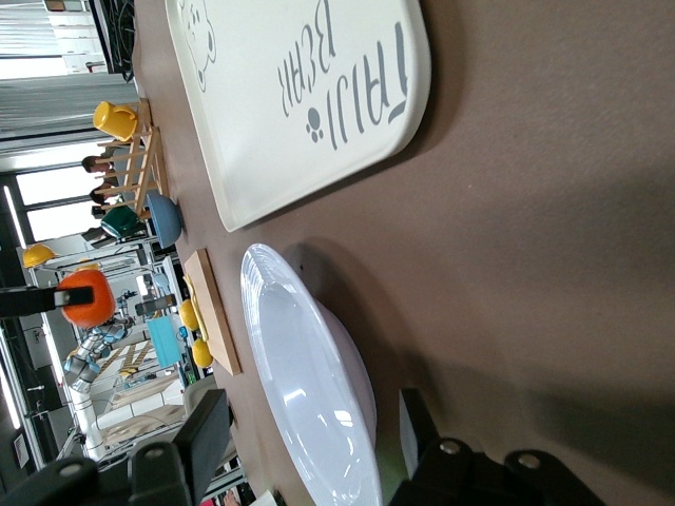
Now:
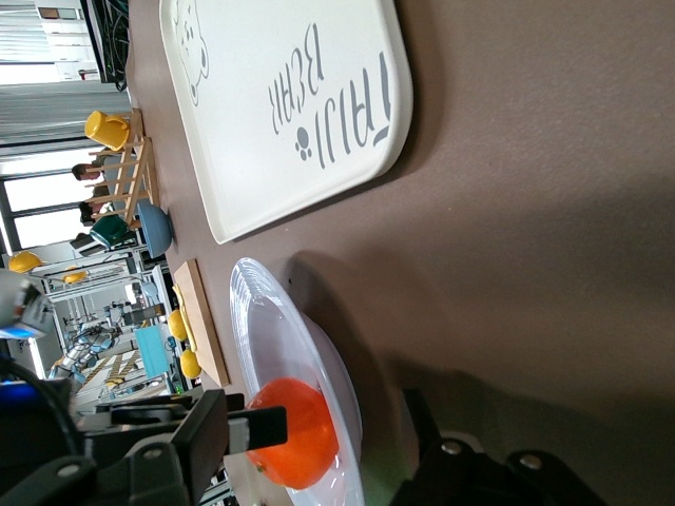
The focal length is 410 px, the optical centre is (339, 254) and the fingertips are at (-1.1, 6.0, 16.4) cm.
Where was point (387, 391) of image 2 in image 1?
[403, 380]
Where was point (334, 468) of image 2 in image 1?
[349, 455]
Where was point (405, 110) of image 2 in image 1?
[423, 83]
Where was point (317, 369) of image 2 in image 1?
[332, 356]
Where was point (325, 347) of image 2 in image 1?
[339, 334]
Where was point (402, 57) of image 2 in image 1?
[420, 26]
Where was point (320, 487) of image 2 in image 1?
[334, 474]
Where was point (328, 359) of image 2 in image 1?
[342, 347]
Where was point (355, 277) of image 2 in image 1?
[370, 262]
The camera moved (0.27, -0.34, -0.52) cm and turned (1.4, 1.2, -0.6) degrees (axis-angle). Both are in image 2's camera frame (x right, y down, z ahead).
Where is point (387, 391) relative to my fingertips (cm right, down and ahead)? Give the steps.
Match in image 1: (403, 380)
Lens distortion: small
Corrected for the turn = (403, 380) rotated by (-1.4, -1.2, 0.6) degrees = (393, 391)
Shift in x = 393 - 387 = 6 px, too small to triangulate
Depth ≈ 22.9 cm
Right of the camera = (x - centre x) · depth / focal length = (387 - 339) · 22.9 / 410 = 2.7 cm
Down from the camera = (y - centre y) · depth / focal length = (391 - 254) · 22.9 / 410 = 7.7 cm
From the fingertips = (right, down, depth) - fingertips = (2.7, 7.7, 22.9) - (-1.1, 6.0, 16.4) = (3.8, 1.7, 6.5) cm
Between the fingers? no
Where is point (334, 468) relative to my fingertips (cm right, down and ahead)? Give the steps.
Match in image 1: (349, 455)
Lens distortion: small
Corrected for the turn = (349, 455) rotated by (-1.4, -1.2, 0.6) degrees = (338, 468)
Shift in x = 338 - 334 = 4 px, too small to triangulate
Depth ≈ 28.7 cm
Right of the camera = (x - centre x) · depth / focal length = (334 - 339) · 28.7 / 410 = -0.3 cm
Down from the camera = (y - centre y) · depth / focal length = (468 - 254) · 28.7 / 410 = 15.0 cm
From the fingertips = (right, down, depth) - fingertips = (-0.3, 15.0, 28.7) - (-1.1, 6.0, 16.4) = (0.8, 9.0, 12.3) cm
Between the fingers? no
